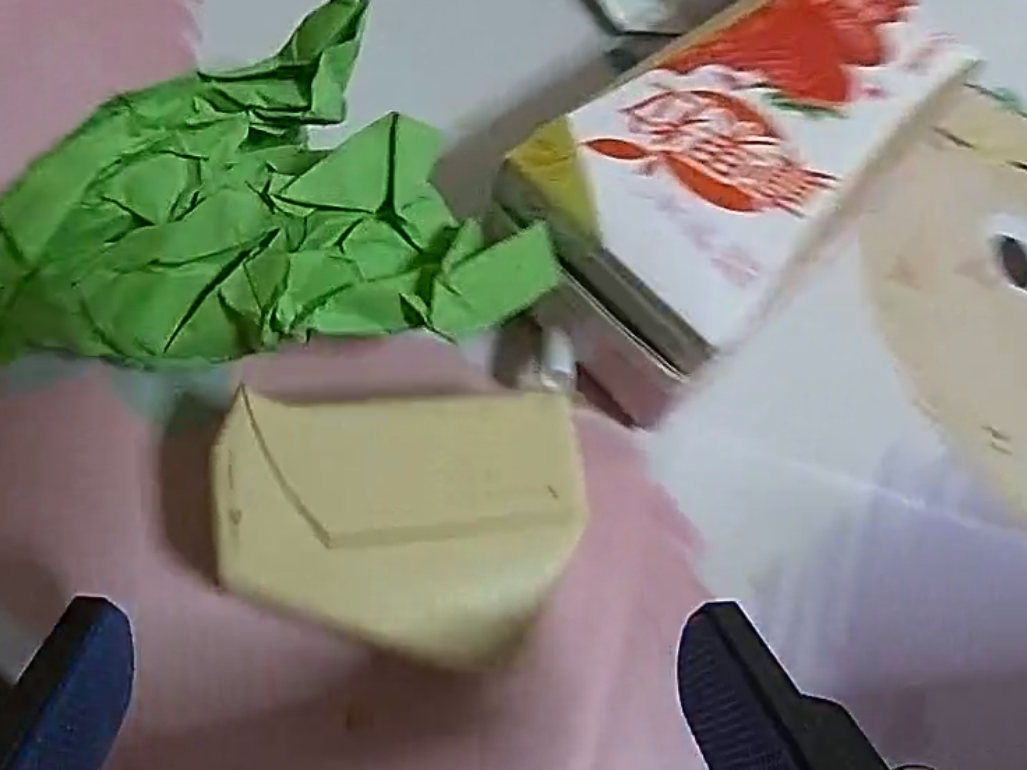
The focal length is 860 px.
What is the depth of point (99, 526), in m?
0.150
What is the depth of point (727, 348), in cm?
13.4
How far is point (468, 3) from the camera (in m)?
0.210
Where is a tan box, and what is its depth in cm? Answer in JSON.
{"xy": [396, 511], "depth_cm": 13.4}
